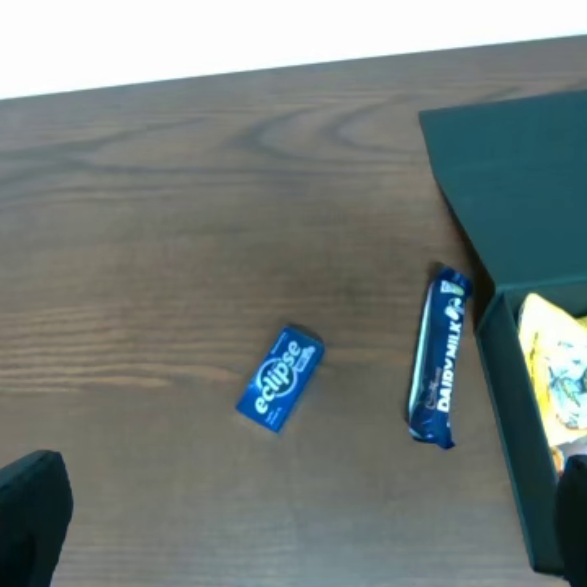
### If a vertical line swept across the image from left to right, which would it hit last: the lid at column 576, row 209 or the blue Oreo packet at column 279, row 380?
the lid

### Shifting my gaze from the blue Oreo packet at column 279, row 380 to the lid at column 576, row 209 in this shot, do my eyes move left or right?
right

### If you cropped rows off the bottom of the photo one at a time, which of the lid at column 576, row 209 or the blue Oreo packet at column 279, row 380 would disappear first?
the blue Oreo packet

